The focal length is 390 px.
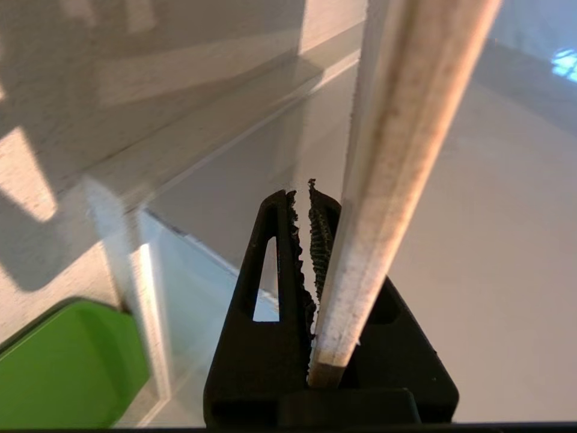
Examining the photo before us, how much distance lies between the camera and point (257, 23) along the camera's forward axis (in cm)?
34.1

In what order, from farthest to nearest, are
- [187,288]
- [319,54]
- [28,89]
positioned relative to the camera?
[319,54] > [187,288] > [28,89]

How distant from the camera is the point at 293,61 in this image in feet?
1.403

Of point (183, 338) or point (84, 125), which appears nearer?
point (84, 125)

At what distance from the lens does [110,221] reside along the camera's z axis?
0.290 meters

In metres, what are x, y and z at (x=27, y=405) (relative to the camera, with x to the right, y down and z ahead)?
(-0.227, 0.164, 0.323)

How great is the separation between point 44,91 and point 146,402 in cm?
41.4

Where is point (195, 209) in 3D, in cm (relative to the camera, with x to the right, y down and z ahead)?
(-6.9, -0.5, 28.6)

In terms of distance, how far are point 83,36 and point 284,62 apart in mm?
242

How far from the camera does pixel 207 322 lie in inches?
12.92

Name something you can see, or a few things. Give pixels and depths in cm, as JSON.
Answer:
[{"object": "green board", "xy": [30, 372], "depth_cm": 31.1}]

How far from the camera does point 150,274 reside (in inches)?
12.89

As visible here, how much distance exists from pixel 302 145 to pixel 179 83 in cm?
11.9

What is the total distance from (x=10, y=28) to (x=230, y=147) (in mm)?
177

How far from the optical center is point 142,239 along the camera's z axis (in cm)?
30.0

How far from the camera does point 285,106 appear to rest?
1.252ft

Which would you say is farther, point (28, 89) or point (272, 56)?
point (272, 56)

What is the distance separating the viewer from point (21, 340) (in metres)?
0.293
